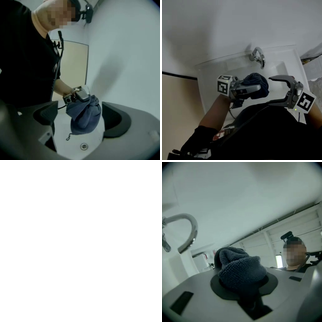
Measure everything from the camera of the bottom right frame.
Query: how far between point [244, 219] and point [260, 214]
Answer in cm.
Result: 22.4 centimeters
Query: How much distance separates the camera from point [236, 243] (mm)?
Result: 3446 millimeters
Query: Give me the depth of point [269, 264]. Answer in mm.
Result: 2006 millimeters
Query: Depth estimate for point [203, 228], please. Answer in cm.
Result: 32.3 centimeters
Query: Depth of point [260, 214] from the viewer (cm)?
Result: 52.1 centimeters
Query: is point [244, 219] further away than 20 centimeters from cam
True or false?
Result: true
